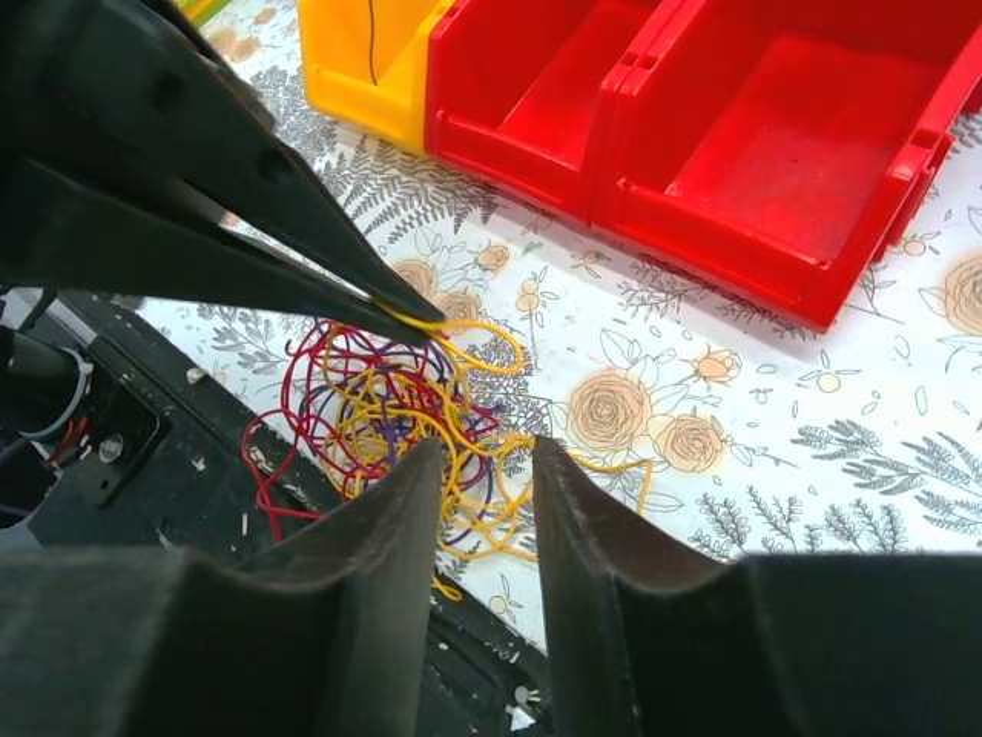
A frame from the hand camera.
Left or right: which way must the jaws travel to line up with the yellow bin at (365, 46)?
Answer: Left
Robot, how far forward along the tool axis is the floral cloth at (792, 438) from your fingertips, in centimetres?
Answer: 6.6 centimetres
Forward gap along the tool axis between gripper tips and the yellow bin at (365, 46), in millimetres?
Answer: 368 millimetres
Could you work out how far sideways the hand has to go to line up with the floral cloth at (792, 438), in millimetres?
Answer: Right: 132 millimetres
